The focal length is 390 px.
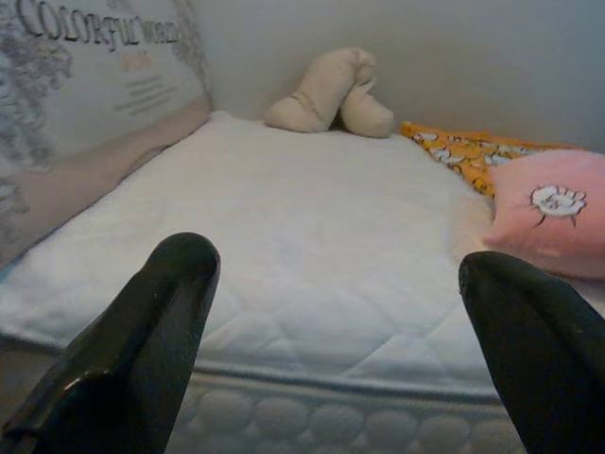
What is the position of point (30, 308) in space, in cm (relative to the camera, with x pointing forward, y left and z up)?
(42.9, 30.5, -8.9)

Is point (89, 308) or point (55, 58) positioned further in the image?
point (55, 58)

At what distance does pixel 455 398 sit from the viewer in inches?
18.22

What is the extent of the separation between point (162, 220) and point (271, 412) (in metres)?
0.339

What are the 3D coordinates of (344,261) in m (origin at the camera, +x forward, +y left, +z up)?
(0.575, -0.057, -0.049)

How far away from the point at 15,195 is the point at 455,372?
1.923 feet

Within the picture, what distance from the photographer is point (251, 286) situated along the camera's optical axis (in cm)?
49.7

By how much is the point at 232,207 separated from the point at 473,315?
63.0 centimetres

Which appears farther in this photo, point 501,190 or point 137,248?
point 501,190

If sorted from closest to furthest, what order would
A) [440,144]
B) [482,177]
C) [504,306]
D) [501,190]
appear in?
[504,306] → [501,190] → [482,177] → [440,144]

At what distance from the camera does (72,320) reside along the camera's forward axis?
43.3 cm

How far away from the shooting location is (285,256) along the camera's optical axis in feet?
1.861

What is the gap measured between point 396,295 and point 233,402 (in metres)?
0.243

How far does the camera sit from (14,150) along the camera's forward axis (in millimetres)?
512

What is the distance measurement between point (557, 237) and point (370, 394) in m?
0.336

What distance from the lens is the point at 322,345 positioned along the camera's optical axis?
1.511 ft

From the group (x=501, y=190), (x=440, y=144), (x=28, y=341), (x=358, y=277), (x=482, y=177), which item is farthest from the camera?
(x=440, y=144)

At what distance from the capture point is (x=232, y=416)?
1.505 ft

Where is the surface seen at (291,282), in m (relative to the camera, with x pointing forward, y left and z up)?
(0.513, 0.018, -0.071)

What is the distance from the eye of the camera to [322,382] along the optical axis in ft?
1.497

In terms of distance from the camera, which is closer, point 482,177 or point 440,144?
point 482,177

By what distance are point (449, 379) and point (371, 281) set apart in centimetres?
15.3

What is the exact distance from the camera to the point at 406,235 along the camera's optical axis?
68.0cm
